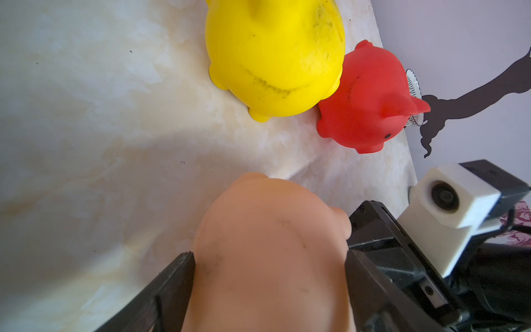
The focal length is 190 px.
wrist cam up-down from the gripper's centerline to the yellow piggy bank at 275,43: Up 9.6 centimetres
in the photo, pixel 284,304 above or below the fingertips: Below
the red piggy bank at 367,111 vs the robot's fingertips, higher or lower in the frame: Higher
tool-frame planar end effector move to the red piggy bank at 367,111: Right 11.2 centimetres, up 4.0 centimetres
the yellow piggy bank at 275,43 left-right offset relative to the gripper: Right 0.5 centimetres
